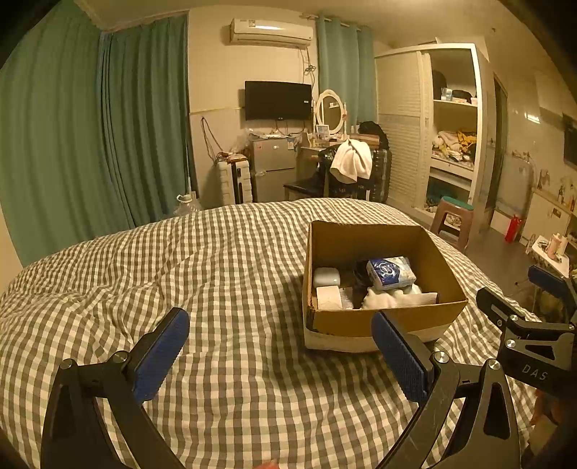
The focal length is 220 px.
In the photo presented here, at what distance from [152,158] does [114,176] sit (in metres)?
0.44

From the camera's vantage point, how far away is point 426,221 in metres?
2.10

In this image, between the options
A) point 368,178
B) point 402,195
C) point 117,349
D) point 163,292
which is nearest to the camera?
point 117,349

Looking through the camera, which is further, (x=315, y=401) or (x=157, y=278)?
(x=157, y=278)

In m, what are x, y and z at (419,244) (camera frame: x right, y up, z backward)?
(0.258, 0.005, -0.352)

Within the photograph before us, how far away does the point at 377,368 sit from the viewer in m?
0.25

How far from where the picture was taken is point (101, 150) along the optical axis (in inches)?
58.11

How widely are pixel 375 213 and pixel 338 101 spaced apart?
7.053 ft

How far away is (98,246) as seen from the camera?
446mm

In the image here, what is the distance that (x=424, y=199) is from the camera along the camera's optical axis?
2148 millimetres

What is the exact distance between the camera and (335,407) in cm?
20.8

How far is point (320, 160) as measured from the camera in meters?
1.38

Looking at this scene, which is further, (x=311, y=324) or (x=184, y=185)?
(x=184, y=185)

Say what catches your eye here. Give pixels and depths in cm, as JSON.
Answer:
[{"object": "tissue pack", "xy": [390, 272], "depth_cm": 30.5}, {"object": "case", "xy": [327, 276], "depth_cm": 37.9}]

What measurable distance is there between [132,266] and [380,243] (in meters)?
0.52

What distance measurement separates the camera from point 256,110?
1.93m

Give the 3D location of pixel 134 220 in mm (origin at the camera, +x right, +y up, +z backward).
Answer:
(-1570, 291, -2025)

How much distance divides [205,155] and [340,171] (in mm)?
1426
